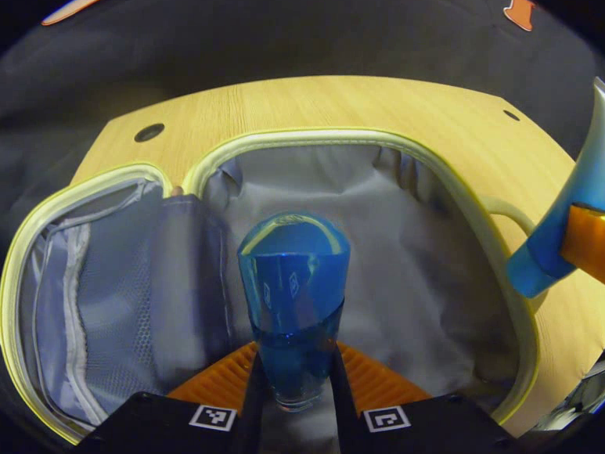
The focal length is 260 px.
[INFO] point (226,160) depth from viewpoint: 22.1 cm
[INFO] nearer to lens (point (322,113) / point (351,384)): point (351,384)
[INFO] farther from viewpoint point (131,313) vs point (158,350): point (131,313)
